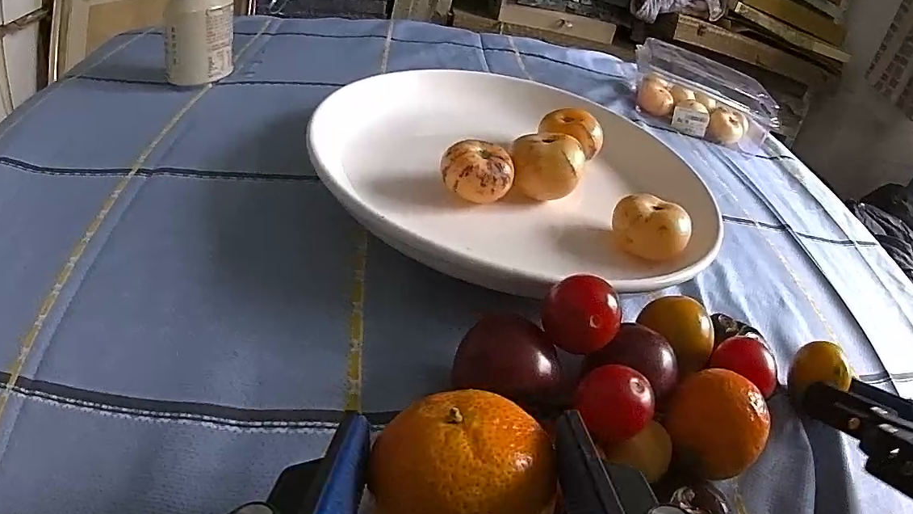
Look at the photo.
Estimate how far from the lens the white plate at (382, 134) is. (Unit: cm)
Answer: 31.2 cm.
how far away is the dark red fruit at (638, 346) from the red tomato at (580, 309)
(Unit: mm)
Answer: 31 mm.
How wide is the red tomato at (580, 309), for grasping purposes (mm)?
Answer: 30 mm.
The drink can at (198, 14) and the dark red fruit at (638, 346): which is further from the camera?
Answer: The drink can.
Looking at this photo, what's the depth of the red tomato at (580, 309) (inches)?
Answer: 6.8 in.
